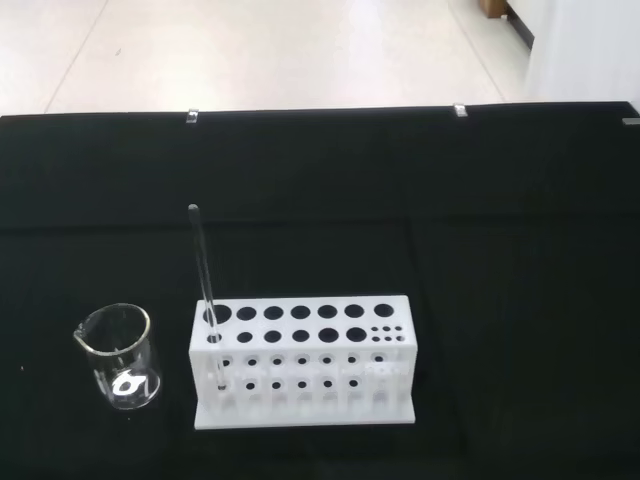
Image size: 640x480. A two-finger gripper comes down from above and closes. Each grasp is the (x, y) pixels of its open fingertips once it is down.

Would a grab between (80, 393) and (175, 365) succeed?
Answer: No

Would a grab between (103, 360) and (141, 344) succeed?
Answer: No

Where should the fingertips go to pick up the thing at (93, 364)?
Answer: [[72, 362], [162, 332]]

